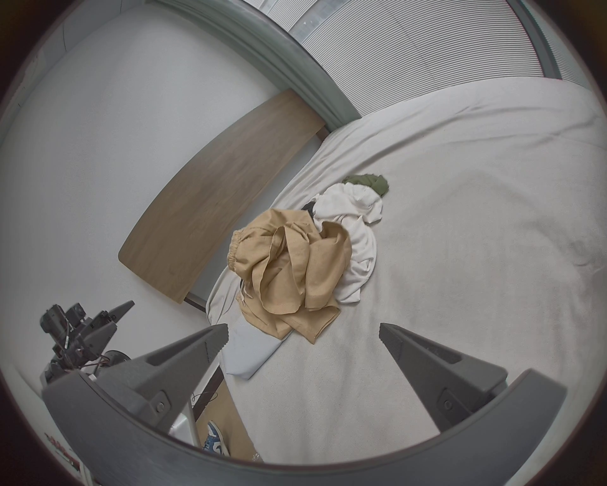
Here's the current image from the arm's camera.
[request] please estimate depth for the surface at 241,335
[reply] 33.6 centimetres
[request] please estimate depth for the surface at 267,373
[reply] 25.9 centimetres
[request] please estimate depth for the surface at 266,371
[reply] 26.3 centimetres
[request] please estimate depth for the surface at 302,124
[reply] 97.3 centimetres
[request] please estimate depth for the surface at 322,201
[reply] 39.6 centimetres
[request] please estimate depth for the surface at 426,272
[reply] 19.4 centimetres
